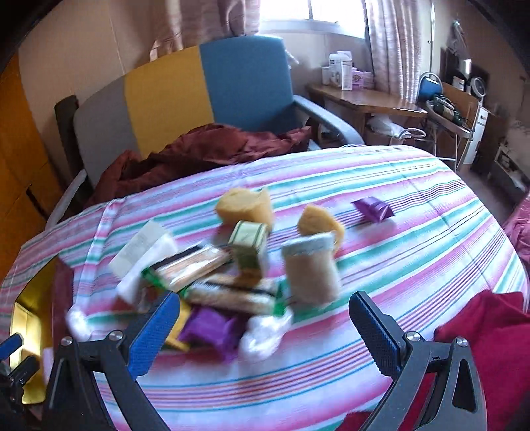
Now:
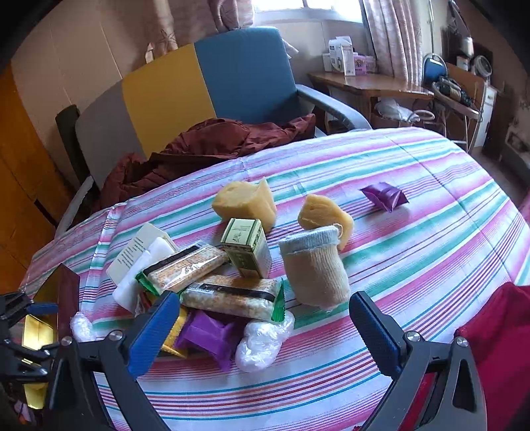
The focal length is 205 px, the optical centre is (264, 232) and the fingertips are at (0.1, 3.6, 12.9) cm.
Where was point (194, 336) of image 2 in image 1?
[198, 330]
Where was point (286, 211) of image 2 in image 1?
[283, 218]
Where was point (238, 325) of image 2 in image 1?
[240, 319]
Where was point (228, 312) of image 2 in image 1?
[232, 307]
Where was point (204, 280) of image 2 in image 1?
[208, 277]
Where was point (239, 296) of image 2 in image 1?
[242, 293]
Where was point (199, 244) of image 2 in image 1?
[201, 244]
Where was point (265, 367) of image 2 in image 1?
[266, 358]
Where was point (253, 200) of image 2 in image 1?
[255, 206]
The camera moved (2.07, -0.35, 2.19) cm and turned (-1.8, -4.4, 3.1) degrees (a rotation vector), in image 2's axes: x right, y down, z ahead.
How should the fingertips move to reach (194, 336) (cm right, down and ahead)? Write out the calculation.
In image 1: (198, 330)
Lens distortion: too large to triangulate
Estimated depth ~ 16.8 cm
Right of the camera ~ -6.6 cm
Down from the camera ~ 9.9 cm
From the fingertips = (right, down, depth) - fingertips = (-6.6, 9.9, 16.8) - (0.1, 3.6, 12.9) = (-6.7, 6.3, 3.9) cm
Between the fingers? no
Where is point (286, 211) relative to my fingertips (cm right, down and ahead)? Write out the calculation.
In image 1: (283, 218)
Lens distortion: small
Without the rotation = (283, 218) rotated by (1.8, 4.4, -3.1) degrees = (298, 210)
Shift in x = 298 - 286 = 12 px
Pixels from centre = 298 - 264 = 34 px
Depth = (focal length * move right - pixels from centre * move ahead) / shift = (205 * 2.07 - 34 * 2.19) / 12 = (424.35 - 74.46) / 12 = 349.89 / 12 = 29.2 cm
Right of the camera = (x - centre x) * depth / focal length = (286 - 264) * 29.2 / 205 = 3.1 cm
Down from the camera = (y - centre y) * depth / focal length = (211 - 232) * 29.2 / 205 = -3.0 cm
From the fingertips = (right, down, depth) - fingertips = (3.1, -3.0, 29.2) - (0.1, 3.6, 12.9) = (3.0, -6.6, 16.3) cm
Between the fingers? no
